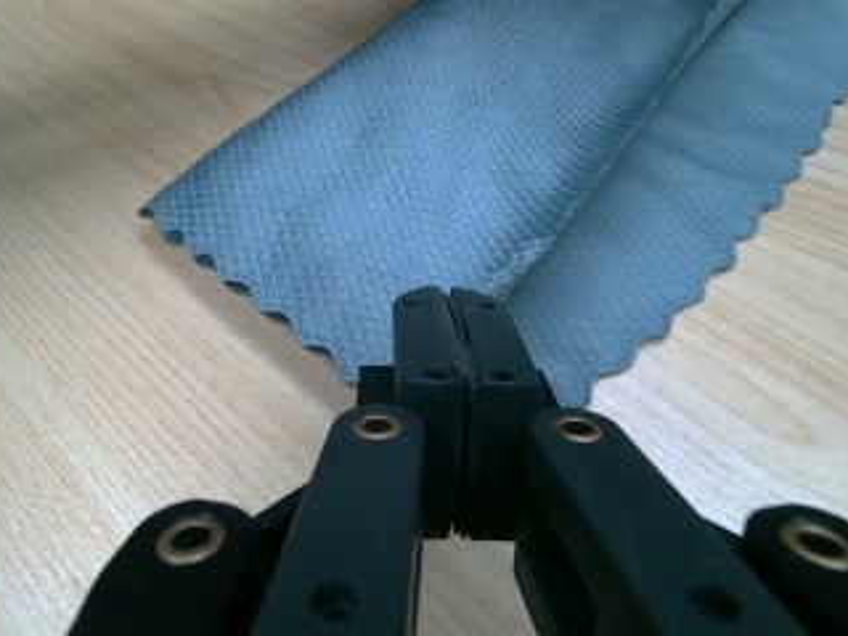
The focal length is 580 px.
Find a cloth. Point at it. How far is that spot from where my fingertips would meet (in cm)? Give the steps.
Where the fingertips would meet: at (442, 351), depth: about 11.2 cm
Cloth: at (539, 152), depth: about 16.4 cm
Forward = object depth - fingertip depth = 16.4 - 11.2 = 5.2 cm
Right of the fingertips: about 3.2 cm
Down from the fingertips: about -5.4 cm
Distance = sqrt(forward^2 + right^2 + down^2) = sqrt(5.2^2 + 3.2^2 + (-5.4)^2) = 8.2 cm
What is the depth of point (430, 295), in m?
0.101
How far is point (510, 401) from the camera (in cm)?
7.4
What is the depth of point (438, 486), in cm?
7.9
